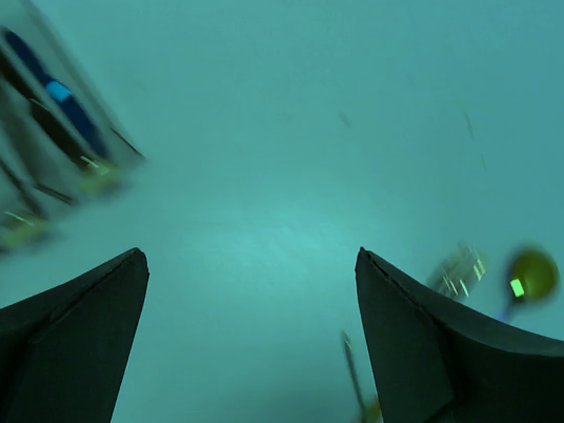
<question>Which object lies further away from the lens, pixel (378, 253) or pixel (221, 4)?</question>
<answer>Pixel (221, 4).</answer>
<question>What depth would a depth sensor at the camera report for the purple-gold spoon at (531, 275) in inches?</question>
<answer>13.8 inches.</answer>
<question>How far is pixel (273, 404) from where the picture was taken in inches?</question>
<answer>13.4 inches.</answer>
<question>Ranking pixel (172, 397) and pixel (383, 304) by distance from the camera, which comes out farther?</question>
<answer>Pixel (172, 397).</answer>
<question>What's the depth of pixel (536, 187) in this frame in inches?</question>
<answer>14.6 inches.</answer>
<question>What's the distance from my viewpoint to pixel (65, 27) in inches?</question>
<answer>17.8 inches.</answer>
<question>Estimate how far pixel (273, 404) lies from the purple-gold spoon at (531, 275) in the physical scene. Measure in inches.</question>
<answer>9.6 inches.</answer>
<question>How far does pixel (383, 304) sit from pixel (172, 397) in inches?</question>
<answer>11.6 inches.</answer>
